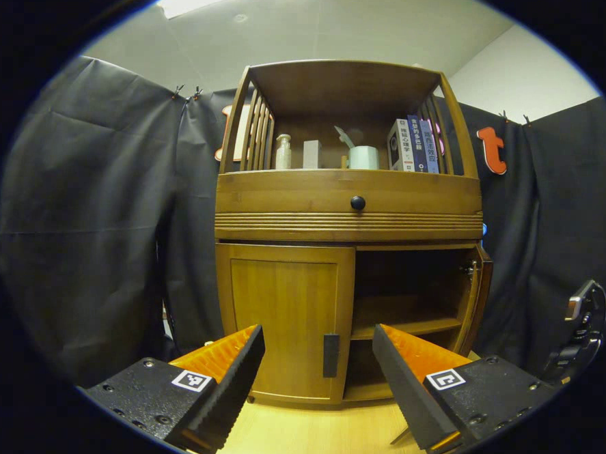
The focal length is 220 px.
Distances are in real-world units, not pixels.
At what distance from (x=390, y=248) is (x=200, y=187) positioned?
771mm

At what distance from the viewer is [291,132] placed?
748mm

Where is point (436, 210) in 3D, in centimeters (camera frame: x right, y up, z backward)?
(24.2, 3.5, -34.3)

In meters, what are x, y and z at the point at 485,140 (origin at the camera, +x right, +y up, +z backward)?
(0.813, 0.454, -0.652)

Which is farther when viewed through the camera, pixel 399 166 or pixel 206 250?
pixel 206 250

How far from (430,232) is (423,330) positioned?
0.235 meters

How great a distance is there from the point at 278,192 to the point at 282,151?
11.95 inches

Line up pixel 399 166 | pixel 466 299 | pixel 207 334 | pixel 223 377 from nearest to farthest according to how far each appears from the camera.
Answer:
1. pixel 223 377
2. pixel 466 299
3. pixel 399 166
4. pixel 207 334

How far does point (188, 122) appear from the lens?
813mm

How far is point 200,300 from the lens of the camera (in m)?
0.805

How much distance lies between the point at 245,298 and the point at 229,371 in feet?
1.070

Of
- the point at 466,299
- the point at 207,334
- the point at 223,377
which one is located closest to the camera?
the point at 223,377

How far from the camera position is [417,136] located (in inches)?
20.10

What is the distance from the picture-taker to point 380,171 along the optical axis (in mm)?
359

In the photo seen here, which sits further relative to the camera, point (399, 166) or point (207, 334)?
point (207, 334)

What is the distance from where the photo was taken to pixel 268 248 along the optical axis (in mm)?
381

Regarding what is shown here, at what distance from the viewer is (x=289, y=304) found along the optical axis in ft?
1.254

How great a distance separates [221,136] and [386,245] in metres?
0.838

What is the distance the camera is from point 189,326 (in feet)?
2.465

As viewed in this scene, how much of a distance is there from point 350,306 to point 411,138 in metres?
0.525

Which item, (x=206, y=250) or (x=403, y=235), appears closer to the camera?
(x=403, y=235)

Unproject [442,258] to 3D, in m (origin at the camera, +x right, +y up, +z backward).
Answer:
(0.357, -0.092, -0.475)

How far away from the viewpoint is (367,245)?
36.6cm
